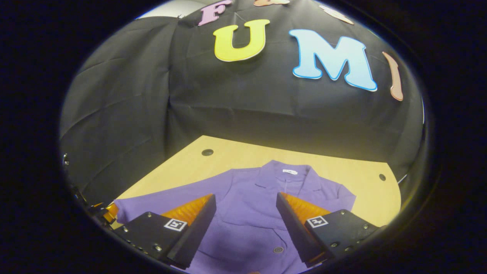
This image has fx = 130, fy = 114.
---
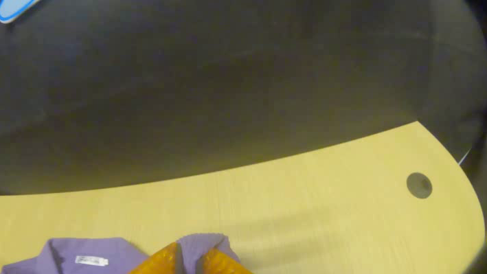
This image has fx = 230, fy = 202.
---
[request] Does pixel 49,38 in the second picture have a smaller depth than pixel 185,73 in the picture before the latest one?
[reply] yes
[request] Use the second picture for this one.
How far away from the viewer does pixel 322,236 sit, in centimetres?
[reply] 21.5
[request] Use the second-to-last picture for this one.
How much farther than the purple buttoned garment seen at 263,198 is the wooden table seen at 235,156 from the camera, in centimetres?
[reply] 20.2
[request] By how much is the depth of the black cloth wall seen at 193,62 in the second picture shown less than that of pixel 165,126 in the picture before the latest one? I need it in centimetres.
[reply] 57.1
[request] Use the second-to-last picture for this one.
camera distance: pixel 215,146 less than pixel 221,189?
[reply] no
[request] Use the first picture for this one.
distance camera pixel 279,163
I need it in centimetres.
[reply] 41.9
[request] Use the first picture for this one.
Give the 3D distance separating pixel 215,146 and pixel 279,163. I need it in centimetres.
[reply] 30.7
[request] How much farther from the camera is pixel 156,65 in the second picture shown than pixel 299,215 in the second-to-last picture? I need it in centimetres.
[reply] 12.3
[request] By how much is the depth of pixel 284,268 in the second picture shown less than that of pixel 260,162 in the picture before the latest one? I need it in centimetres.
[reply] 26.0
